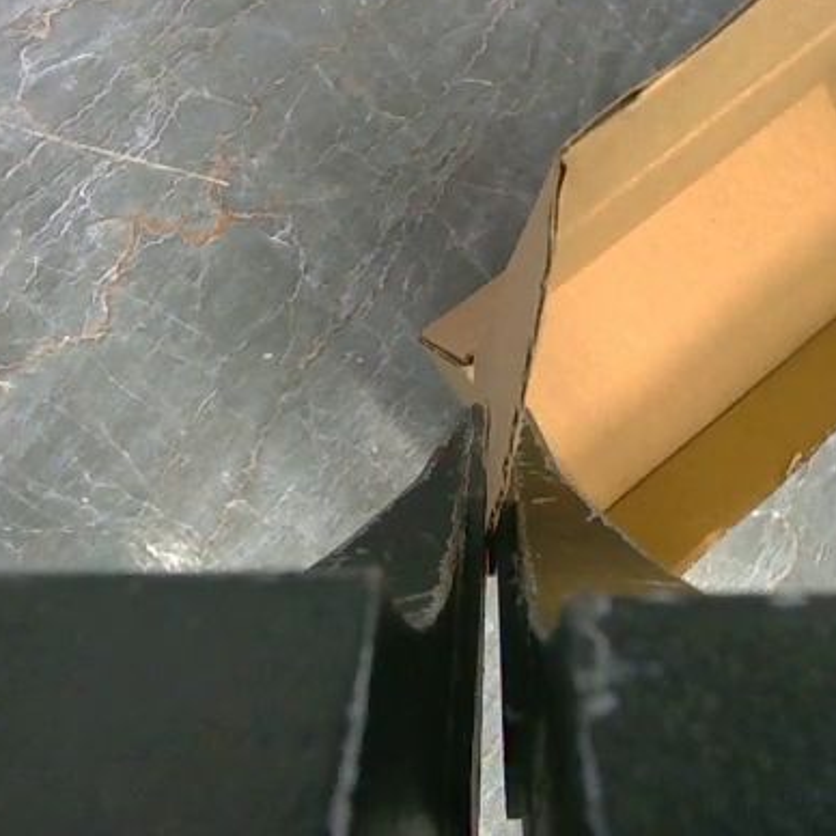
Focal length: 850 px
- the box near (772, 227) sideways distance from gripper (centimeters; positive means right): 9.7
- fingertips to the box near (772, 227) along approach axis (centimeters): 13.5
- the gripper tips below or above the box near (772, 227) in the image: below
